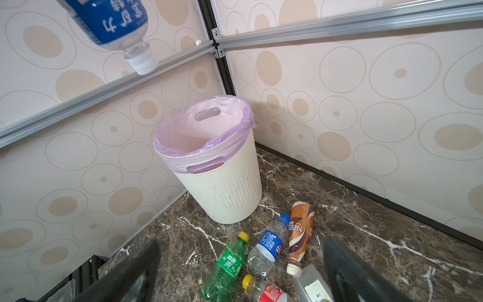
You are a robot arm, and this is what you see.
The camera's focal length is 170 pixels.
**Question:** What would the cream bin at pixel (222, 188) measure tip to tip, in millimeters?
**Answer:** roughly 375 millimeters

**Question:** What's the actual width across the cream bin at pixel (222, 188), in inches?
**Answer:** roughly 8.5 inches

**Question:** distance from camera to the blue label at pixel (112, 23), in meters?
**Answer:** roughly 0.162 meters

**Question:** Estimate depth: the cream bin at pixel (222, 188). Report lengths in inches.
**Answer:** roughly 16.8 inches

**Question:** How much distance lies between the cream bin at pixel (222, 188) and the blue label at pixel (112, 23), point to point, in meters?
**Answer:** roughly 0.343 meters

